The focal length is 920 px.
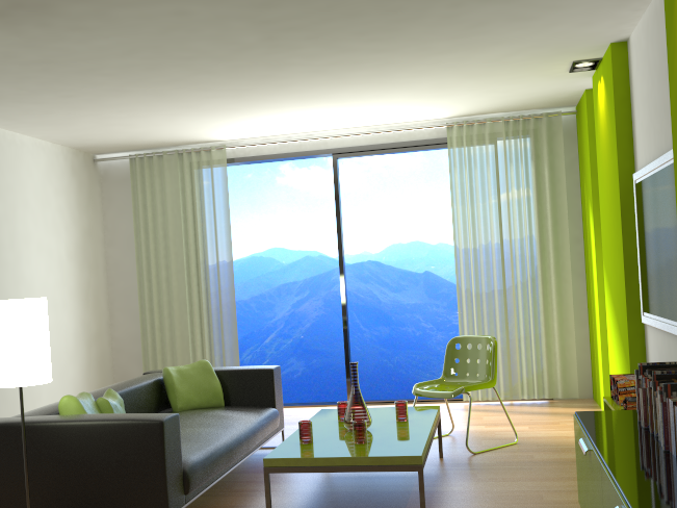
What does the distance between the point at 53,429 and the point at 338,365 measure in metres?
10.8

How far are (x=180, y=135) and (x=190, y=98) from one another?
66.7 inches

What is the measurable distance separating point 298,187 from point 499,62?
29.0ft

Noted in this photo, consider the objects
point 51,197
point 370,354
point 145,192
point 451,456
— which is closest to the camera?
point 451,456

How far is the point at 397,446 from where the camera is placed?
484cm

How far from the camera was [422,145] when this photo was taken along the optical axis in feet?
28.9

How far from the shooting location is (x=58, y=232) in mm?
8292

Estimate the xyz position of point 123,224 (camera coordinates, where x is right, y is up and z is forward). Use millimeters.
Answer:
(-2190, 303, 9271)

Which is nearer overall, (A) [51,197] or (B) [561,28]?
(B) [561,28]

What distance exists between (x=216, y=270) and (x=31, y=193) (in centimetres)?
199

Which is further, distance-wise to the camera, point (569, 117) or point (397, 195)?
point (397, 195)

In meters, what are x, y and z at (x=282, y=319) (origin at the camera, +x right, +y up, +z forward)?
(-0.92, -1.06, 15.04)

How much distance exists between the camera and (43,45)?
505 cm

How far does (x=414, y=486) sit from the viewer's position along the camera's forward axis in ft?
17.7

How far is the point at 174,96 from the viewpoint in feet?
21.9

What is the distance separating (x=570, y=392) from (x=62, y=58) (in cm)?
537

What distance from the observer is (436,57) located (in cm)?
614

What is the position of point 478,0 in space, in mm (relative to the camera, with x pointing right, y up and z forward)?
(723, 1312, 4914)

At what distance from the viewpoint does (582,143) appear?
8137mm

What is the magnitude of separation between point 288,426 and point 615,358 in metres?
2.72

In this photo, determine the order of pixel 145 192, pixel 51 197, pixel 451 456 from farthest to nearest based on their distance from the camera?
1. pixel 145 192
2. pixel 51 197
3. pixel 451 456

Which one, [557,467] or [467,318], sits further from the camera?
[467,318]

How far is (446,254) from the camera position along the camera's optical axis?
14.9 metres
